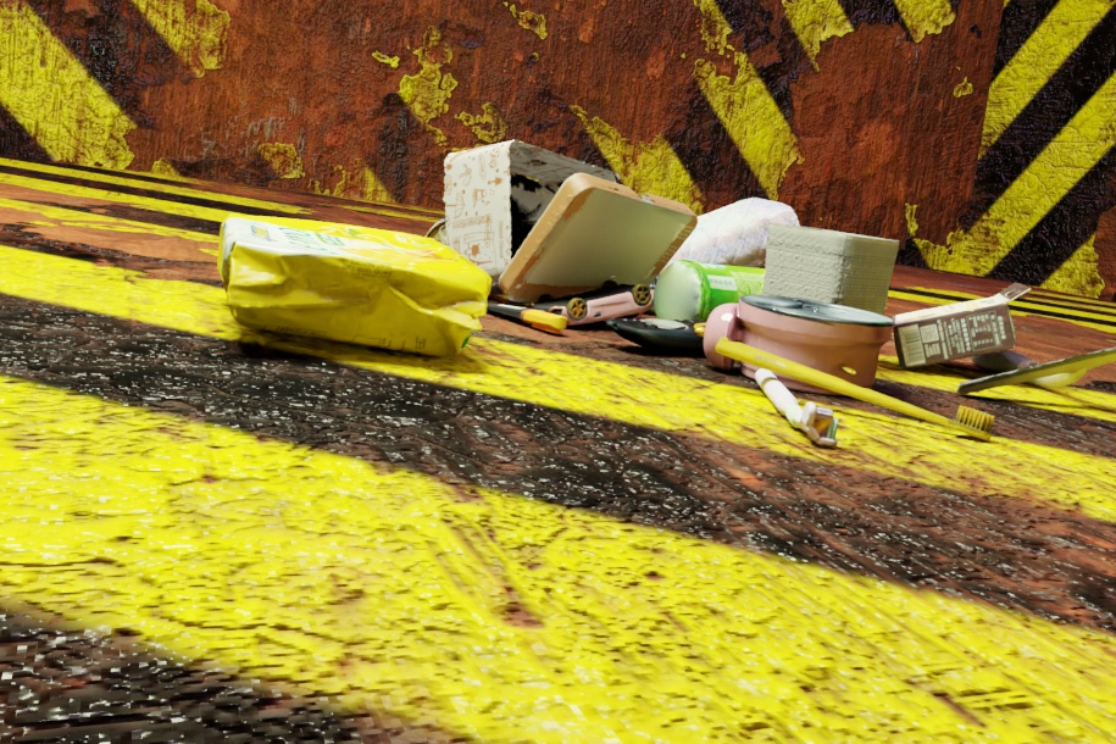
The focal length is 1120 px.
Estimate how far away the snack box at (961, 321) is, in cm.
104.4
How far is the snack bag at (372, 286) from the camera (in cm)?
76.7
